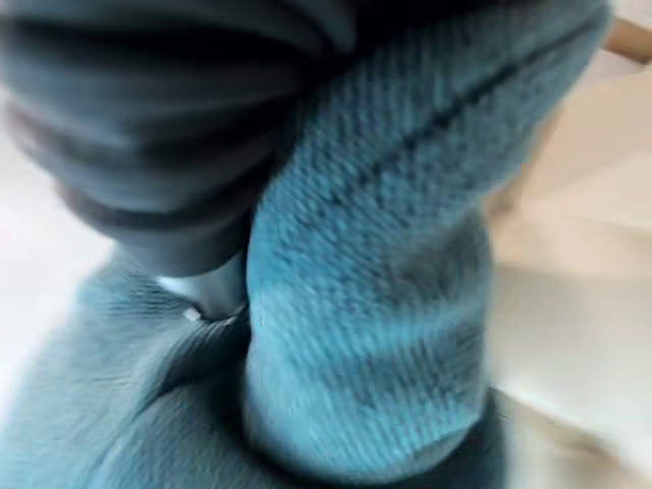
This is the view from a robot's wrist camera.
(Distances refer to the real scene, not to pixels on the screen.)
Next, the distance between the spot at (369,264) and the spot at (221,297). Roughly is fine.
4 centimetres

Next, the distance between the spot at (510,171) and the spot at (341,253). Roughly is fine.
3 centimetres

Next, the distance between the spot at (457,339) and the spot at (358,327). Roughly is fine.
2 centimetres

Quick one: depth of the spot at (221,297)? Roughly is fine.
8 centimetres

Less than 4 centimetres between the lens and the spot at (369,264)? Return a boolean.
False

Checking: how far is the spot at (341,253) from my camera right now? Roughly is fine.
6 centimetres

